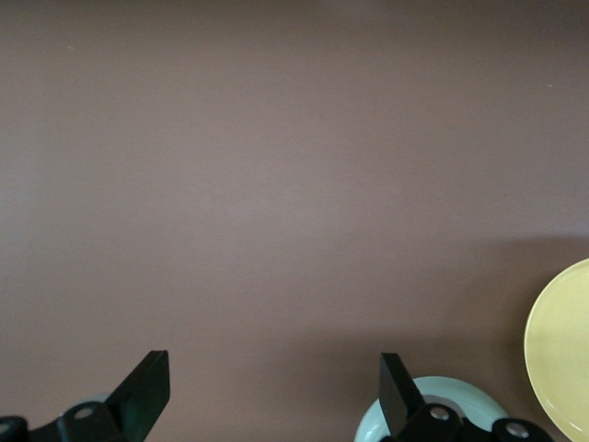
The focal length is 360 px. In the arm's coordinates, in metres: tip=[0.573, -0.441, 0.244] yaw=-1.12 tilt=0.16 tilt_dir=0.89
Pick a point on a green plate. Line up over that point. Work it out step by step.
Green plate: pixel (469, 395)
Going straight down, the gripper lands at: (304, 291)
Error right in the image ~ 0.169 m
Error up in the image ~ -0.105 m
Image right, in the arm's axes = (cos(yaw), sin(yaw)) = (cos(-1.12), sin(-1.12)) = (0.436, -0.900)
Image up, in the arm's axes = (-sin(yaw), cos(yaw)) = (0.900, 0.436)
Move = error right * image right + error up * image up = 0.169 * (0.436, -0.900) + (-0.105) * (0.900, 0.436) = (-0.021, -0.198) m
New position = tip + move = (0.573, -0.441) + (-0.021, -0.198) = (0.552, -0.639) m
Distance to move = sqrt((-0.021)**2 + (-0.198)**2) = 0.199 m
Lined up before the move (within 0.02 m)? 0.199 >= 0.02, so no
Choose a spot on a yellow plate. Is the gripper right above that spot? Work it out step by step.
Yellow plate: pixel (566, 360)
Going straight down, the gripper lands at: (304, 291)
Error right in the image ~ 0.277 m
Error up in the image ~ -0.075 m
Image right, in the arm's axes = (cos(yaw), sin(yaw)) = (cos(-1.12), sin(-1.12)) = (0.436, -0.900)
Image up, in the arm's axes = (-sin(yaw), cos(yaw)) = (0.900, 0.436)
Move = error right * image right + error up * image up = 0.277 * (0.436, -0.900) + (-0.075) * (0.900, 0.436) = (0.053, -0.282) m
New position = tip + move = (0.573, -0.441) + (0.053, -0.282) = (0.626, -0.723) m
Distance to move = sqrt(0.053**2 + (-0.282)**2) = 0.287 m
Lined up (within 0.02 m)? 0.287 >= 0.02, so no
